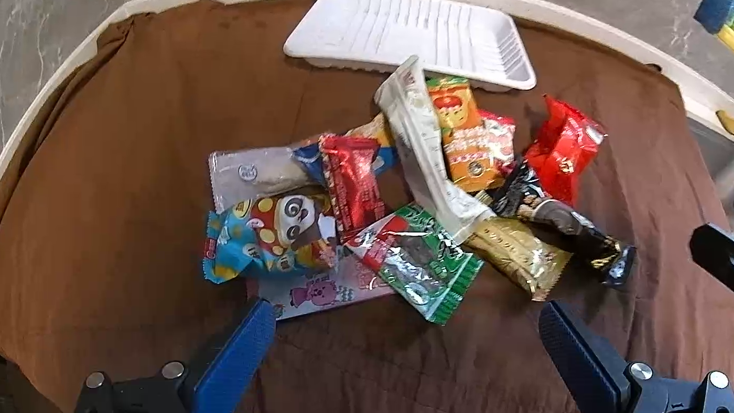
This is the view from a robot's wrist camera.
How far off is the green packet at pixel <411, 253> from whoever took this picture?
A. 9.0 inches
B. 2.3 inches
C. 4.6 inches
A. 9.0 inches
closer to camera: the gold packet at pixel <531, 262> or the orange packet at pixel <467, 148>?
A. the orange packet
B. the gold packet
B. the gold packet
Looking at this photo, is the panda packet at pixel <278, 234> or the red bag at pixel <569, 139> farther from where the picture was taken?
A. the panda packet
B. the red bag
B. the red bag
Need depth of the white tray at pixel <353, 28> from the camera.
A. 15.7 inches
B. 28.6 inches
A. 15.7 inches
